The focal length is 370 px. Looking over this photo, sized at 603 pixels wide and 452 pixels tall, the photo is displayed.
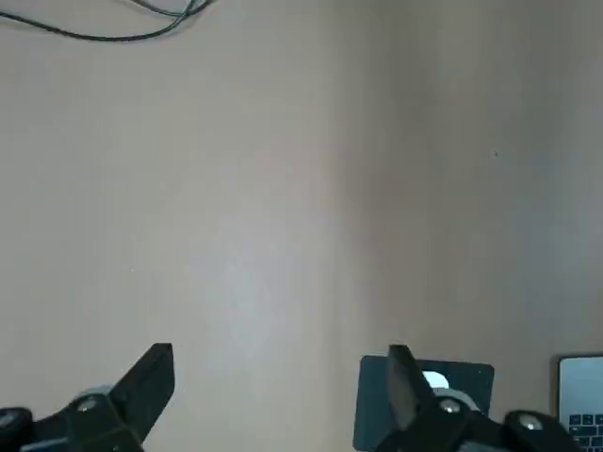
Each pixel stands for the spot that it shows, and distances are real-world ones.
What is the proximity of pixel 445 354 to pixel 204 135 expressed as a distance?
49.4cm

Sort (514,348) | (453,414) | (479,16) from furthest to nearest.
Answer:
(514,348), (479,16), (453,414)

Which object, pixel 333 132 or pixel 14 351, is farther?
pixel 14 351

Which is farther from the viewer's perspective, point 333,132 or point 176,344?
point 176,344

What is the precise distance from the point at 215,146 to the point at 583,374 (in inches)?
25.86

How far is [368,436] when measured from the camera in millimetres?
579

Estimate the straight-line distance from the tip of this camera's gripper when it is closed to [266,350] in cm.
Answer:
43.9

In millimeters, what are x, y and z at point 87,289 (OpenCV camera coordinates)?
(-338, 92, 568)

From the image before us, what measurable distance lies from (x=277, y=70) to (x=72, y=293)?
0.466 meters

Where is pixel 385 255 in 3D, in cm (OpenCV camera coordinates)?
(12.4, 3.7, 54.9)

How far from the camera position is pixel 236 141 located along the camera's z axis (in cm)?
53.8

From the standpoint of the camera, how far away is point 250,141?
0.537m

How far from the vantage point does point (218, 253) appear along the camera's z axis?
1.826ft

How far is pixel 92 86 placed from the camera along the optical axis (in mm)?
535

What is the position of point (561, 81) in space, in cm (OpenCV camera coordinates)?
(36.7, -21.3, 51.5)

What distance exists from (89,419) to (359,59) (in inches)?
21.15

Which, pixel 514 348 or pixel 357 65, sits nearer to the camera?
pixel 357 65

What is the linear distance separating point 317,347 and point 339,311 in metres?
0.067

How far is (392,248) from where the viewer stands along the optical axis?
54.8 cm

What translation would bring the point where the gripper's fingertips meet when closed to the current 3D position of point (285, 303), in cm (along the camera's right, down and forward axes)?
(-1.8, 6.1, 40.6)

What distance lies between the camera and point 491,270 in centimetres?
54.7

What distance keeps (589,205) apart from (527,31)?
0.875 feet

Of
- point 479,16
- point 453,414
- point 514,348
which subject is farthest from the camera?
point 514,348

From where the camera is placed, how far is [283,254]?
0.554m

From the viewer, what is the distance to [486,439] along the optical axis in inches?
3.57

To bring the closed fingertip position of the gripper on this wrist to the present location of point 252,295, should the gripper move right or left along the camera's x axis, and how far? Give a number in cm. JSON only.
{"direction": "left", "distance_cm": 7.0}

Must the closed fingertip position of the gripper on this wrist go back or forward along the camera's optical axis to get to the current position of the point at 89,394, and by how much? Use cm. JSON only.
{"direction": "back", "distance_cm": 5.6}
